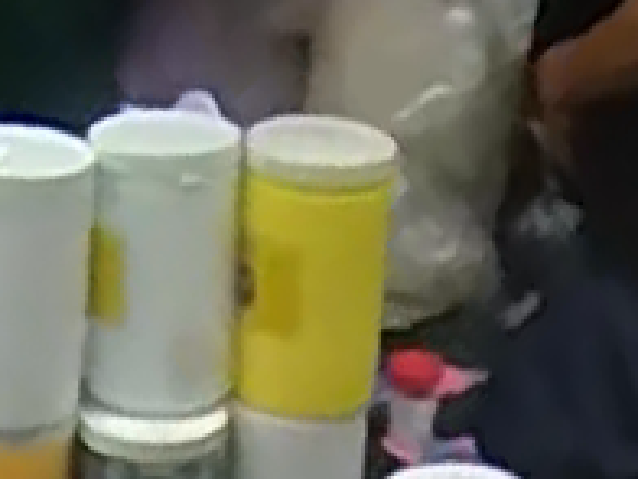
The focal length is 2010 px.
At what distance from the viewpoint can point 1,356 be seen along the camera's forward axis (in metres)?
1.197

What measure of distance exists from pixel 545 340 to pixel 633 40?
603 mm

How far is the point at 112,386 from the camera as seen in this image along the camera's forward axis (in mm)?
1256

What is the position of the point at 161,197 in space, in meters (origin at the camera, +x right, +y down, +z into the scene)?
(-0.097, -0.026, 1.226)

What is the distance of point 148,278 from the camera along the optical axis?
123.2cm

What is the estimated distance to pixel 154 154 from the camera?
1248mm

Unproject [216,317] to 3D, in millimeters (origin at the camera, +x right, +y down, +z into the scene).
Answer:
(-64, 49, 1243)

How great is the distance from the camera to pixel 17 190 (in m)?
1.166

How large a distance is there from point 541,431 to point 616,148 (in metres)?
0.686

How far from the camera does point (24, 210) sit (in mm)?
1165

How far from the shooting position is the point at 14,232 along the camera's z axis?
116.7 cm

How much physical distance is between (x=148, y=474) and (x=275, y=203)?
0.637 feet

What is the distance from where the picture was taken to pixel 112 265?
4.051 ft

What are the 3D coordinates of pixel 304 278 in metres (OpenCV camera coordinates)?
(-0.009, 0.024, 1.228)

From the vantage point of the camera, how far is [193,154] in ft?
4.062
